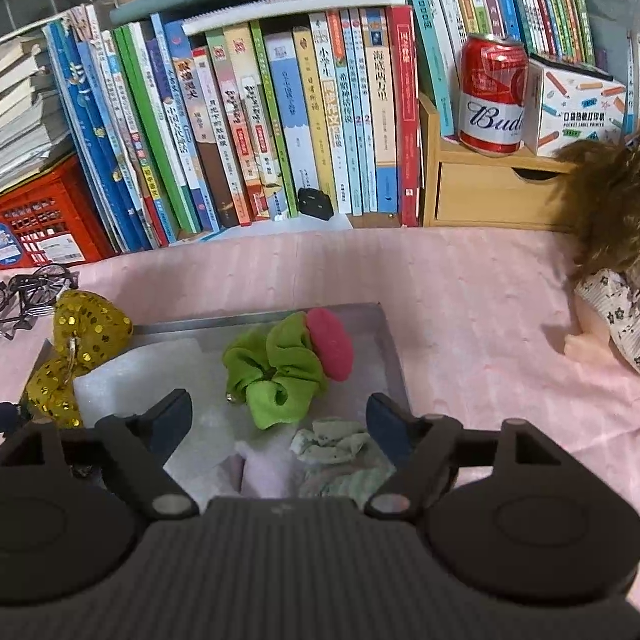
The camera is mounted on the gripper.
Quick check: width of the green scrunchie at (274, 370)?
Just about 2.4 in.
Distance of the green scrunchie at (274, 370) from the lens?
That's 8.7 in.
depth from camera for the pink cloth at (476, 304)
11.6 in from the camera.
